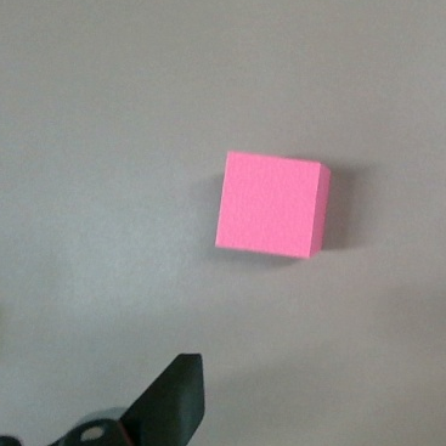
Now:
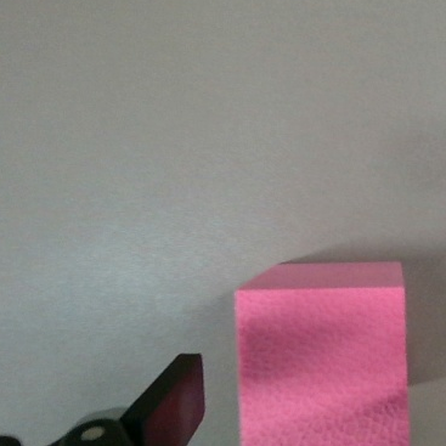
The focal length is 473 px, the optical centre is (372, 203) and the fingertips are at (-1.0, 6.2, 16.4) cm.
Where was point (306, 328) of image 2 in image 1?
[264, 179]
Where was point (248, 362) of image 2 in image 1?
[228, 192]
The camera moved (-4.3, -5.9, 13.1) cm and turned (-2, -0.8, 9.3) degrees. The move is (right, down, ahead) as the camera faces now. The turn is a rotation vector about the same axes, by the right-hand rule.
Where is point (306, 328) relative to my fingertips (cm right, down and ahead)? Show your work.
Same point in image 1: (264, 179)
Lens distortion: small
Corrected for the turn = (264, 179) rotated by (2, 0.8, -9.3) degrees = (267, 180)
Parallax in y = 180 - 328 = -148 px
Pixels from centre = 180 - 203 = -23 px
Depth = (focal length × move down - pixels from centre × move ahead) / parallax = (473 × (-5.9) - (-23) × 13.1) / (-148) = (-2790.7 - (-301.3)) / (-148) = -2489.4 / (-148) = 16.8 cm
Right of the camera = (x - centre x) × depth / focal length = (306 - 372) × 16.8 / 473 = -2.3 cm
Down from the camera = (y - centre y) × depth / focal length = (328 - 203) × 16.8 / 473 = 4.4 cm
From the fingertips = (right, down, depth) - fingertips = (-2.3, 4.4, 16.8) - (-1.0, 6.2, 16.4) = (-1.3, -1.8, 0.4) cm
Between the fingers? maybe
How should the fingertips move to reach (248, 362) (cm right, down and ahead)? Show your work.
Same point in image 1: (228, 192)
Lens distortion: small
Corrected for the turn = (228, 192) rotated by (2, 0.8, -9.3) degrees = (234, 198)
Parallax in y = 198 - 362 = -164 px
Pixels from centre = 198 - 203 = -5 px
Depth = (focal length × move down - pixels from centre × move ahead) / parallax = (473 × (-5.9) - (-5) × 13.1) / (-164) = (-2790.7 - (-65.5)) / (-164) = -2725.2 / (-164) = 16.6 cm
Right of the camera = (x - centre x) × depth / focal length = (248 - 372) × 16.6 / 473 = -4.4 cm
Down from the camera = (y - centre y) × depth / focal length = (362 - 203) × 16.6 / 473 = 5.6 cm
From the fingertips = (right, down, depth) - fingertips = (-4.4, 5.6, 16.6) - (-1.0, 6.2, 16.4) = (-3.4, -0.6, 0.2) cm
Between the fingers? maybe
